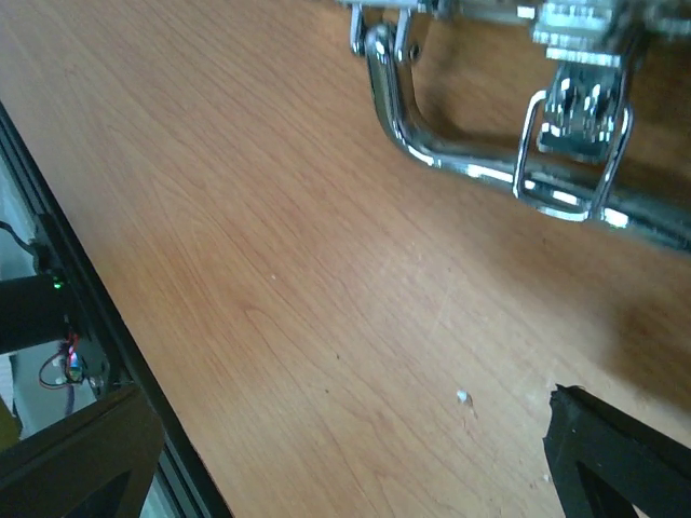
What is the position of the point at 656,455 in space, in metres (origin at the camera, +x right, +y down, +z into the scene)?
(0.048, 0.030, 0.064)

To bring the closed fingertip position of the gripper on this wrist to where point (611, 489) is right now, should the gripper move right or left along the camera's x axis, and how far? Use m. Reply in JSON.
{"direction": "right", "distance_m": 0.047}

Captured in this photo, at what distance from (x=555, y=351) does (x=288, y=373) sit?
117mm

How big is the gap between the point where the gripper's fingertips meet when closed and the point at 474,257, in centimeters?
5.7

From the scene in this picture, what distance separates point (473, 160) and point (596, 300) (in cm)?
4.6

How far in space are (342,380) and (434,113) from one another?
4.11 inches

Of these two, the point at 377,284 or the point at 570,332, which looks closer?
the point at 570,332

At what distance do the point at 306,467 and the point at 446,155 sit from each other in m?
0.154

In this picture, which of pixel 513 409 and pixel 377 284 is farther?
pixel 377 284

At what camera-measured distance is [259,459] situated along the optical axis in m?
0.218

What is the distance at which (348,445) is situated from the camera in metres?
0.172

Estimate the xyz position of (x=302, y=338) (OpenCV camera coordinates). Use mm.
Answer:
(-18, 34, 180)

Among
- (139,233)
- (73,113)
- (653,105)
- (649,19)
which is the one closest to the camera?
(649,19)

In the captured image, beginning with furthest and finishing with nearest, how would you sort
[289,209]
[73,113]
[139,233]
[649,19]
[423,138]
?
[73,113] → [139,233] → [289,209] → [423,138] → [649,19]

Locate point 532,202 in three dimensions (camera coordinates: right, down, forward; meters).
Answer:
(0.043, -0.013, 0.098)

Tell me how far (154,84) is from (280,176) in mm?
116

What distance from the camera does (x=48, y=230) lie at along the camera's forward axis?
399 mm

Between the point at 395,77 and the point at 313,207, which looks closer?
the point at 395,77

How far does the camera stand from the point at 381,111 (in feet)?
0.377

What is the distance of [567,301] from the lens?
0.353ft

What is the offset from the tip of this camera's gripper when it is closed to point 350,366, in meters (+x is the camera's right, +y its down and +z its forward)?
(0.001, 0.008, 0.068)

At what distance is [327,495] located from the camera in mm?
185

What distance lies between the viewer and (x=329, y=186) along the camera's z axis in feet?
0.515

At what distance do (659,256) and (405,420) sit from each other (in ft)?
0.310

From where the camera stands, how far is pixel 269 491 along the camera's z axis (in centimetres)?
21.6

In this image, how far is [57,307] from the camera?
367 mm

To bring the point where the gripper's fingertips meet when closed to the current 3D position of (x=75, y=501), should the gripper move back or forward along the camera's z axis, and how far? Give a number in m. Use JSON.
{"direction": "back", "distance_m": 0.029}
